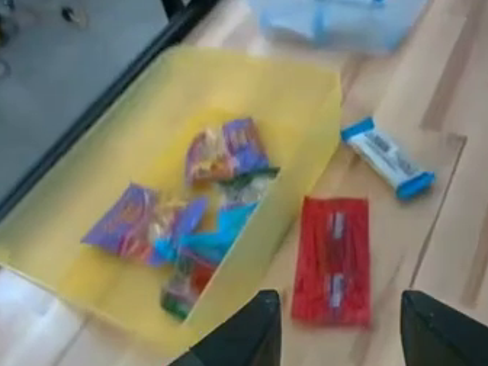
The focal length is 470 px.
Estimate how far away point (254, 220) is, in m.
0.314
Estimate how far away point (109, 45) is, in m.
2.281
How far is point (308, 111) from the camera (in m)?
0.427
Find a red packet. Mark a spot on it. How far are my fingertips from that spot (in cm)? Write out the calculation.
Where the fingertips would meet: at (342, 310), depth ≈ 11.0 cm
Red packet: at (331, 297), depth ≈ 33.1 cm
Forward = object depth − fingertip depth = 33.1 − 11.0 = 22.1 cm
Right of the fingertips ≈ 1.3 cm
Down from the fingertips ≈ 2.9 cm
Straight-line distance = √(forward² + right² + down²) = √(22.1² + 1.3² + 2.9²) = 22.3 cm
